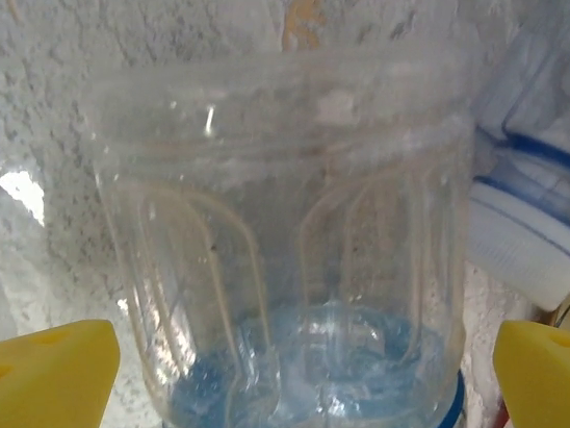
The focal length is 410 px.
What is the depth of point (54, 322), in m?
0.106
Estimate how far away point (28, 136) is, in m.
0.093
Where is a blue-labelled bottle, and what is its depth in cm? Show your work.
Pixel: (284, 252)
Endpoints: (113, 242), (462, 242)
Span in the image = 462 − 113 = 349 px
Real span ≈ 10.3 cm
Distance from the camera = focal length × real span ÷ span in the image = 410 × 10.3 ÷ 349 = 12.1 cm
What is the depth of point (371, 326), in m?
0.120
